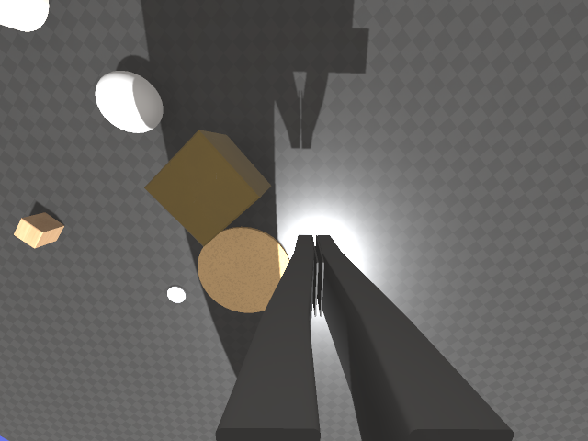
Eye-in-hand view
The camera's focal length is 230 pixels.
Question: please estimate depth for the cube @ x=208, y=185
Answer in metres. Reply in plain English.
Answer: The cube @ x=208, y=185 is at a depth of 0.159 m.

Question: Which is closer: the block @ x=39, y=230, the ball @ x=129, y=101? Reply in plain English.
Answer: In the depth comparison of the block @ x=39, y=230 and the ball @ x=129, y=101, the closer one is the ball.

Question: the depth at the coaster @ x=242, y=268? Answer in metres. Reply in plain English.
Answer: From the lens, the coaster @ x=242, y=268 is about 0.237 m away.

Question: Which is the more faraway one, point x=415, y=115 or the coin @ x=176, y=294? Reply in plain English.
Answer: Depth comparison of point x=415, y=115 and the coin @ x=176, y=294: the farther is the coin @ x=176, y=294.

Question: At what distance from the camera does point x=312, y=317 appear? Answer in metres. Reply in plain English.
Answer: The z-distance from the camera to point x=312, y=317 is 0.254 m.

Question: Which is the closer of the two, point x=70, y=163 or point x=43, y=316? Reply in plain English.
Answer: Of point x=70, y=163 and point x=43, y=316, nearest the camera position is point x=70, y=163.

